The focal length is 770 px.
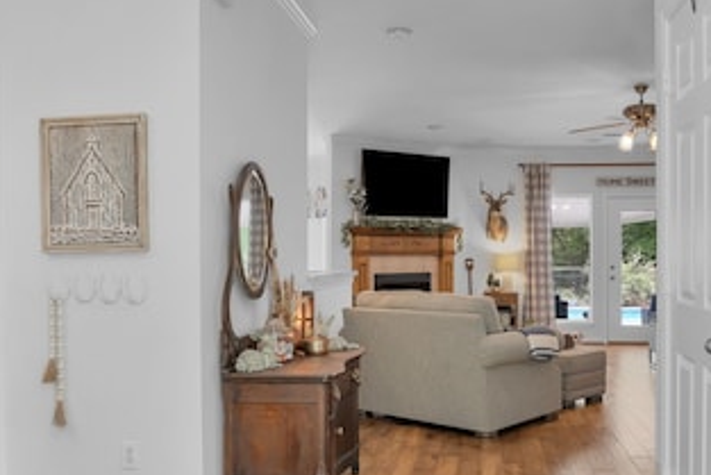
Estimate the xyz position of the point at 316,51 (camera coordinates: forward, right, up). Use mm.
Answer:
(5632, -268, 1330)

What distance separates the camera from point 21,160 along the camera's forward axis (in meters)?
3.33

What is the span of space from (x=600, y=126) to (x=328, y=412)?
5.20 m

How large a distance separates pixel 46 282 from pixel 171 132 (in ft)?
2.70

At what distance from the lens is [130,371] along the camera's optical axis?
10.5ft

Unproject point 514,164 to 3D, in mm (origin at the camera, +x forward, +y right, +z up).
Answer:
(10105, 2104, 948)

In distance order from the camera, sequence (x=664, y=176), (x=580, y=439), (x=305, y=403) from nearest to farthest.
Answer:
1. (x=664, y=176)
2. (x=305, y=403)
3. (x=580, y=439)

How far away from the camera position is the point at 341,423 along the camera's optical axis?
3694 millimetres

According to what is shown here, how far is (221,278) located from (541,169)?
7.27m

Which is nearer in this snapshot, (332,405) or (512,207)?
(332,405)

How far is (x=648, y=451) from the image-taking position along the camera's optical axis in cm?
446

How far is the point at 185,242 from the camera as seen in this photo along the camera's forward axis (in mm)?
3194

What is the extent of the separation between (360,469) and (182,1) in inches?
98.7

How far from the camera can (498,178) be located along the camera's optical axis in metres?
10.1

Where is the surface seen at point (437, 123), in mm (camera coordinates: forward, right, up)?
(8475, 907, 1235)

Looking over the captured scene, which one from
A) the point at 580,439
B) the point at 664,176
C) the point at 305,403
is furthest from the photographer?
the point at 580,439

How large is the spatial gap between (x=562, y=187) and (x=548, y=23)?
17.8 feet

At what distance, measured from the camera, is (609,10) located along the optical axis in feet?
15.2

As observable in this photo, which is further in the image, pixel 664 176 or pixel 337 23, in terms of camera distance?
pixel 337 23

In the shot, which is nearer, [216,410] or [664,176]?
[664,176]

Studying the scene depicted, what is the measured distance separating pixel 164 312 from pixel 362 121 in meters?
5.44

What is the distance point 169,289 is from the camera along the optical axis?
320 cm

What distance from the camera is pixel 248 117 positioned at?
3.86 m
